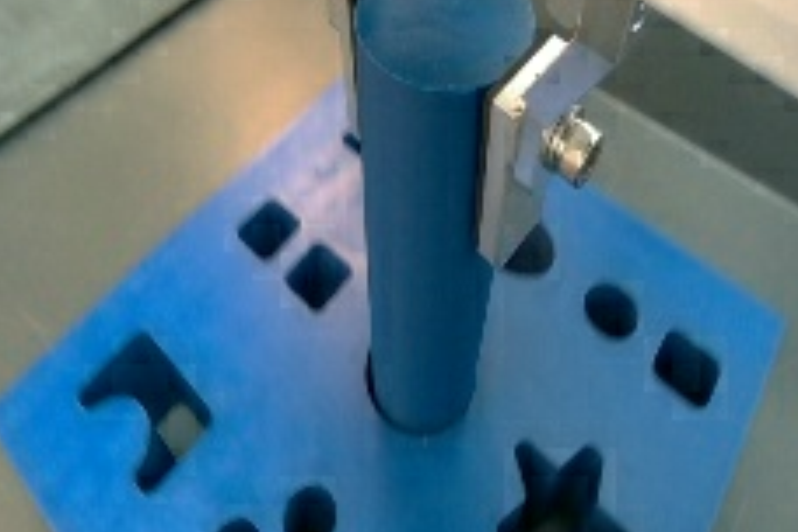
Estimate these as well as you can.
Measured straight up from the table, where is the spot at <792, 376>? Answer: ~0.0 in
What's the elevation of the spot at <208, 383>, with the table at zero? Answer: ~1.9 in
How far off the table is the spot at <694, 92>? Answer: ~0.6 in
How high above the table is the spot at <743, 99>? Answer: ~0.9 in
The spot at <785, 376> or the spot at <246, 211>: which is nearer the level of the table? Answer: The spot at <785, 376>
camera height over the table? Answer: ~9.3 in
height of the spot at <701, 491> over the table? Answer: ~1.9 in
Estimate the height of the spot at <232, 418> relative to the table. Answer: ~1.9 in
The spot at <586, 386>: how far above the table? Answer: ~1.9 in
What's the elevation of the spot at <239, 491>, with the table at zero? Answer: ~1.9 in
